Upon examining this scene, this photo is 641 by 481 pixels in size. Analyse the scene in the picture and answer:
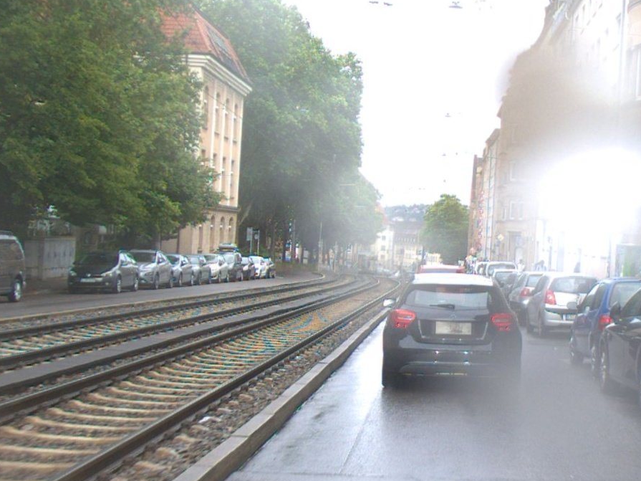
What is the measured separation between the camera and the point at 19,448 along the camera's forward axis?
31.5ft

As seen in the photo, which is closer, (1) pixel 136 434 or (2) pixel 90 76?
(1) pixel 136 434

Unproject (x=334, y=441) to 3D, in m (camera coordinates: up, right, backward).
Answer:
(-1.67, 0.12, -10.13)

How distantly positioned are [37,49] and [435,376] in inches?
1050

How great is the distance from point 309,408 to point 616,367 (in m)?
4.24

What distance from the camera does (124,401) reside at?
1284cm

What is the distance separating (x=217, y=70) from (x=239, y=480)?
73.7 meters

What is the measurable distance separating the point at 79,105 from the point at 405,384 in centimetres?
2741

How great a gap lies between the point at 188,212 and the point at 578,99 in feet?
72.3

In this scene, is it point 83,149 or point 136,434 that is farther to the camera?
point 83,149

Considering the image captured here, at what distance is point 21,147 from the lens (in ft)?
123

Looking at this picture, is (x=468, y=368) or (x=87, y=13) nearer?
(x=468, y=368)

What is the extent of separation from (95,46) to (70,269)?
36.1 ft

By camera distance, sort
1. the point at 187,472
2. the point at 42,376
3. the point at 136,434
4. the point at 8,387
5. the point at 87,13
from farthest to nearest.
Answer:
the point at 87,13, the point at 42,376, the point at 8,387, the point at 136,434, the point at 187,472

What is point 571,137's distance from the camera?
61.0m

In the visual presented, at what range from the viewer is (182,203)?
6528 cm

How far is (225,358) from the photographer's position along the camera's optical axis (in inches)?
731

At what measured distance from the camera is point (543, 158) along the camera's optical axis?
242 feet

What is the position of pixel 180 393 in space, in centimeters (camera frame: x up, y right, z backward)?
(-173, -165, -1400)

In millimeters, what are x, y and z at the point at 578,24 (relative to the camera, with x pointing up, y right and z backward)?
(11383, 14204, -63010)

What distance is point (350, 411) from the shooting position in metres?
12.2

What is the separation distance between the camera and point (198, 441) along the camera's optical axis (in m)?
10.00

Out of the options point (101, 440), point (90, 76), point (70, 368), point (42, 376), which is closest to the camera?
point (101, 440)
